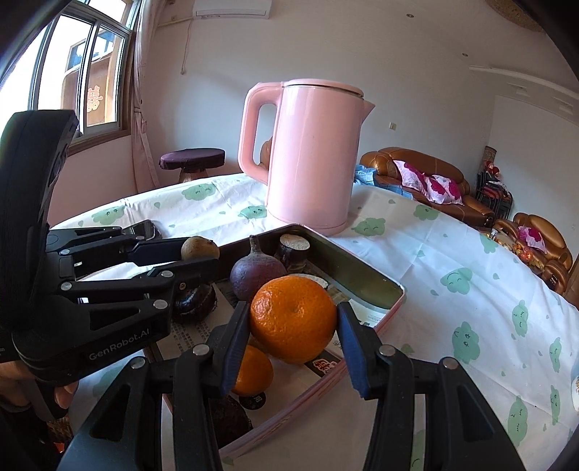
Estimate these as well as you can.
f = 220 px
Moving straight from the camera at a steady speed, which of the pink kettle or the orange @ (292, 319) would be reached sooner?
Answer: The orange.
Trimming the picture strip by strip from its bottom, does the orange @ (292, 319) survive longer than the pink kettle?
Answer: No.
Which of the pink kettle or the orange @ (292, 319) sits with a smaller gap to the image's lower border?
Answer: The orange.
